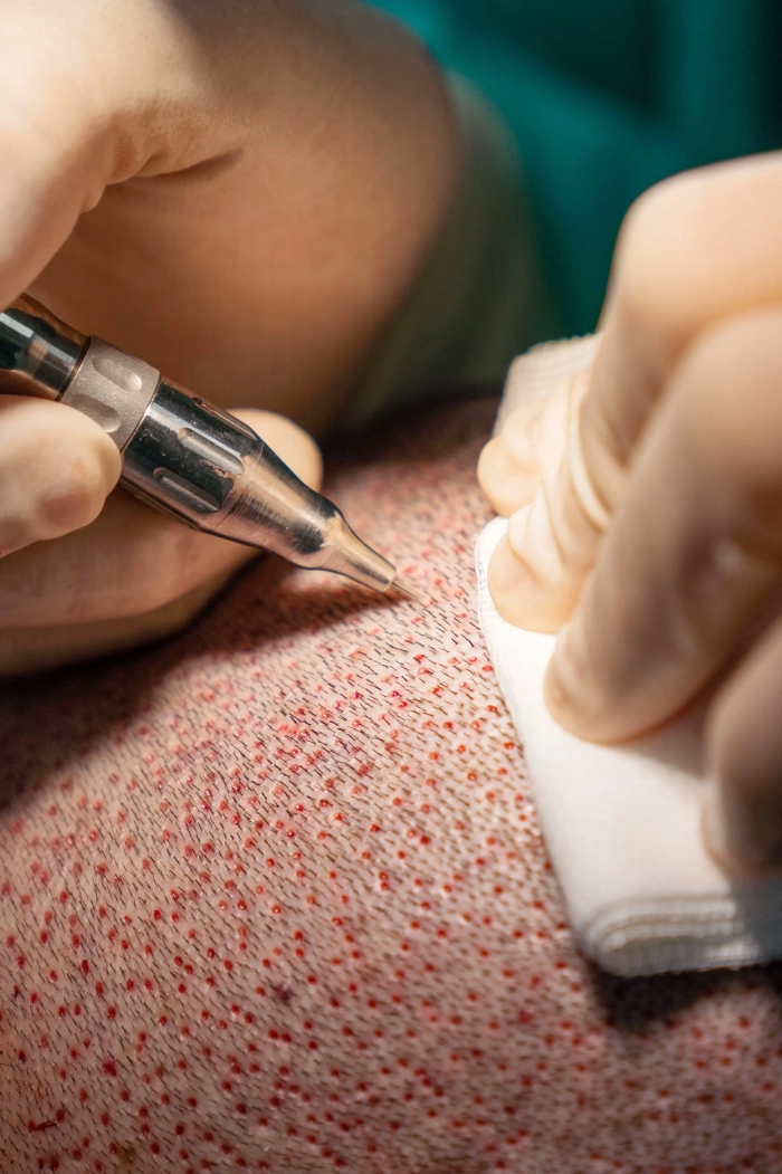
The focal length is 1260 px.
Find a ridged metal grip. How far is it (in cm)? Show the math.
Location: (112, 390)
Endpoints: (89, 341), (133, 432)
Apparent size = √((133 − 89)² + (432 − 341)²) = 101 px
Physical size ≈ 1.5 cm
Depth = focal length × physical size ÷ apparent size = 1260 × 1.5 ÷ 101 = 18.7 cm
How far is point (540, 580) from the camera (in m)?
0.175
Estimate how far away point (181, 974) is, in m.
0.180
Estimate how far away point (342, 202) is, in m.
0.229
